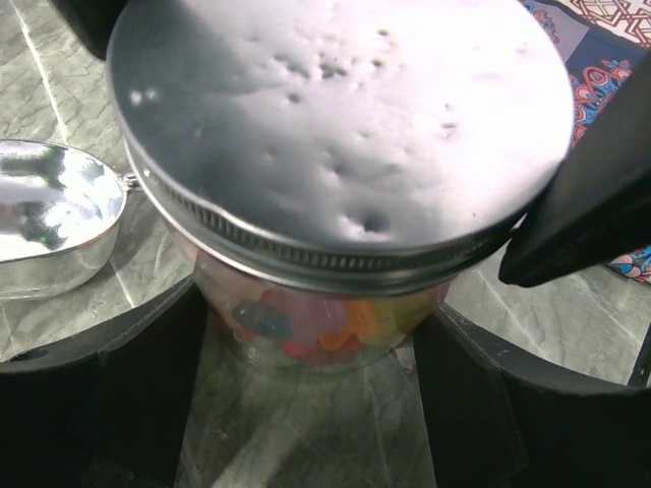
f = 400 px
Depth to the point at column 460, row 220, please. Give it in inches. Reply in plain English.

It's roughly 2.2in from the lens.

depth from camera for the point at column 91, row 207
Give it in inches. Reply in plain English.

That's 5.5in.

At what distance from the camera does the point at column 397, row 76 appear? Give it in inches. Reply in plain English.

2.7in from the camera.

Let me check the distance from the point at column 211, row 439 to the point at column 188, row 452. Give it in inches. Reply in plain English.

Somewhere around 0.3in.

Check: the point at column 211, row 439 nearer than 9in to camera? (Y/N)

Y.

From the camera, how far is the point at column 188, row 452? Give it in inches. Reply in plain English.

The camera is 5.1in from the point at column 188, row 452.

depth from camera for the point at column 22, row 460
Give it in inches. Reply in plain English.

Depth: 2.4in.

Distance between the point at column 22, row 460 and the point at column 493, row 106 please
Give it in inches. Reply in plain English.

roughly 3.7in

